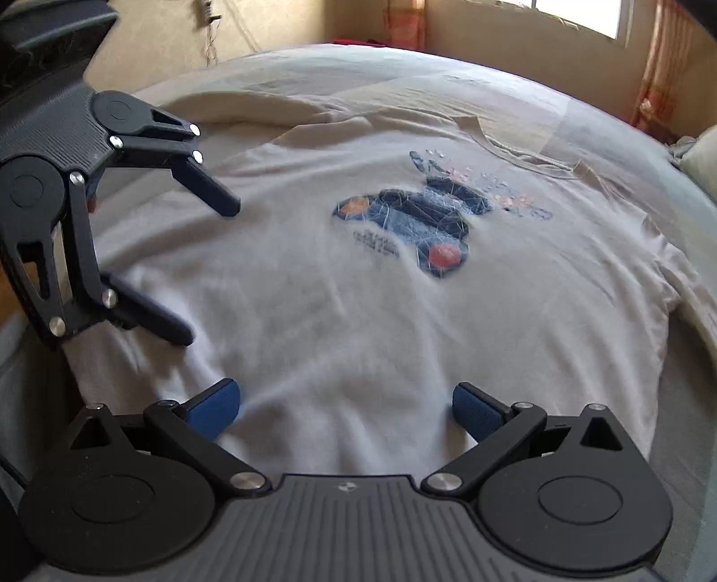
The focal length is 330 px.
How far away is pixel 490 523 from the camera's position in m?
0.043

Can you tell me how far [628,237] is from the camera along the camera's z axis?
235mm

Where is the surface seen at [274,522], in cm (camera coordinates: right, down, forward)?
(-1.1, 3.3, 4.3)

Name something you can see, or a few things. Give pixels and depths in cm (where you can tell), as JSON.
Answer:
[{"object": "beige wall", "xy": [269, 26], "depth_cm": 150.3}, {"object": "orange patterned curtain", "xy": [663, 67]}, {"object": "bed", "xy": [580, 108], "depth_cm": 73.0}]

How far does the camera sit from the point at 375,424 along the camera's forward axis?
0.454 ft

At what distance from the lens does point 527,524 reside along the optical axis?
4.1 centimetres

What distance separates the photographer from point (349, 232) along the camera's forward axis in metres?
0.224

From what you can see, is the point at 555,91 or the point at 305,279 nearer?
the point at 305,279

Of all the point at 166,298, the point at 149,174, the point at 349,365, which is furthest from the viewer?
the point at 149,174

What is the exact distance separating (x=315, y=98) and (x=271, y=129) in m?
0.070

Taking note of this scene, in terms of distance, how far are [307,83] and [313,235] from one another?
1.702 ft

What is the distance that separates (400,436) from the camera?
0.134 meters

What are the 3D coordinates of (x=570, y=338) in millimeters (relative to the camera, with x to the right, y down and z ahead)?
(131, 18, 165)

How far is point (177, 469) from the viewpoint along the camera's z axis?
0.055 m

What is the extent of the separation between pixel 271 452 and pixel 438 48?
2.724 metres

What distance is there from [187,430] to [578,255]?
10.67 inches

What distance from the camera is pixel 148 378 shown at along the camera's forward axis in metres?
0.151

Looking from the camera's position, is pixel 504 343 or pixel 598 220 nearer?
pixel 504 343
